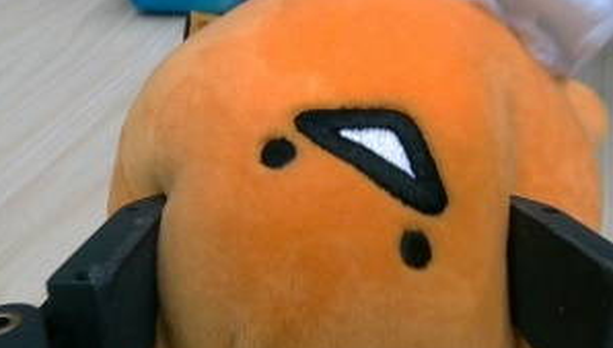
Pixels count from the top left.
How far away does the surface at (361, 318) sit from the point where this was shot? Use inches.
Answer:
~2.8 inches
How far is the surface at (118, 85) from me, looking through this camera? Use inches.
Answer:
~9.7 inches
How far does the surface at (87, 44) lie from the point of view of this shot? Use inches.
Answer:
~10.9 inches
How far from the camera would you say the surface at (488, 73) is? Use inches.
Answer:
~3.6 inches
